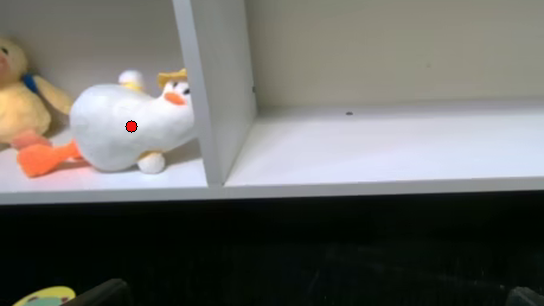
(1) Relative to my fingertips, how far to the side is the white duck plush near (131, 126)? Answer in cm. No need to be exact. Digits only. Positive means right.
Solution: -16
